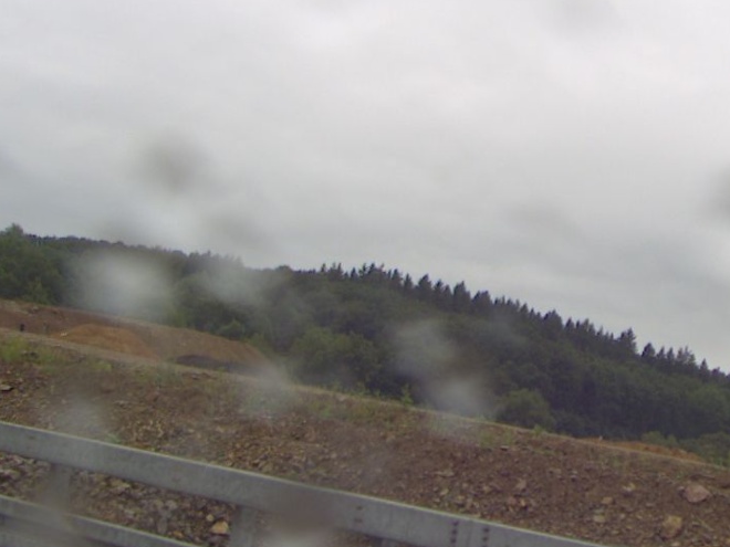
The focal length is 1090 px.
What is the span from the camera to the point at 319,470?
1448cm

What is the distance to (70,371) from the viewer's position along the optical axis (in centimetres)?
1977

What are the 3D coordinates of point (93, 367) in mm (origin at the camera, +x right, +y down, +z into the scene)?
(-4618, 1612, 19686)

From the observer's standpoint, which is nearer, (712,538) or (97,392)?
(712,538)

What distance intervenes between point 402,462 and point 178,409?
4497 mm

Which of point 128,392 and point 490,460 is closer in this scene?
point 490,460

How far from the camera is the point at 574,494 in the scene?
498 inches

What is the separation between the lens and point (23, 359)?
69.6 feet

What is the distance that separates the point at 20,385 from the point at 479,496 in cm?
981

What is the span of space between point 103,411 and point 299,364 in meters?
3.15

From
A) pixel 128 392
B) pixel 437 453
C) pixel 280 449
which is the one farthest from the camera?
pixel 128 392

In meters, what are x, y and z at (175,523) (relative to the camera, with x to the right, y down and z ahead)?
(-2.04, 2.62, 12.04)

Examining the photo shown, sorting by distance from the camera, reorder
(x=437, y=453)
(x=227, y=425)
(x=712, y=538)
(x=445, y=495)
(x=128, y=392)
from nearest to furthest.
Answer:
(x=712, y=538)
(x=445, y=495)
(x=437, y=453)
(x=227, y=425)
(x=128, y=392)

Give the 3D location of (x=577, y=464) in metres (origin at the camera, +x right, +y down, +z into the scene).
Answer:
(2.67, 2.29, 13.30)

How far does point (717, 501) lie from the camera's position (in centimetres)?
1211

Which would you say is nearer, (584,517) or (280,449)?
(584,517)

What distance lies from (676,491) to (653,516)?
1.68 ft

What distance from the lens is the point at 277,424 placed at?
16.4 metres

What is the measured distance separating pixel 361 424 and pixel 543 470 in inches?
147

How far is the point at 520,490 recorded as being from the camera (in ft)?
42.6

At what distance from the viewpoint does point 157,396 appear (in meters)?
17.6

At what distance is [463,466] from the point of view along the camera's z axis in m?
13.8

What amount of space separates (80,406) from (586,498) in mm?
9052
